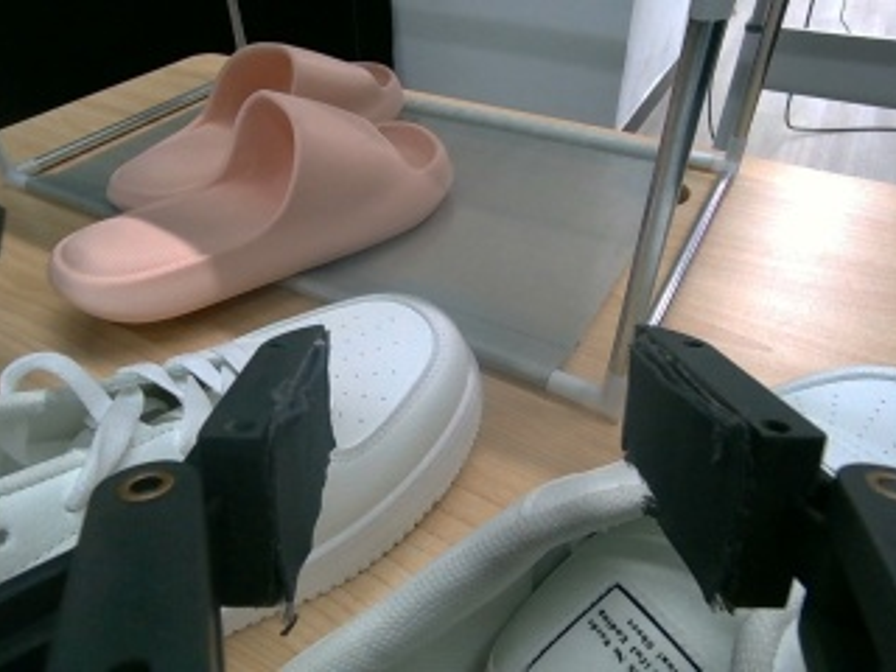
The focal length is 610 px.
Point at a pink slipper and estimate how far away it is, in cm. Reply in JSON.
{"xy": [334, 180], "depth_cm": 33.9}
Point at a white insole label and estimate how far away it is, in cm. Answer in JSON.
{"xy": [614, 637], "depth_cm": 14.6}
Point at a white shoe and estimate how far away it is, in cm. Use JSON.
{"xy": [7, 483], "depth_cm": 13.8}
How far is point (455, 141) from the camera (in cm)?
48.3
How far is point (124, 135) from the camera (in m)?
0.527
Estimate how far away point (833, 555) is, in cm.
6.5
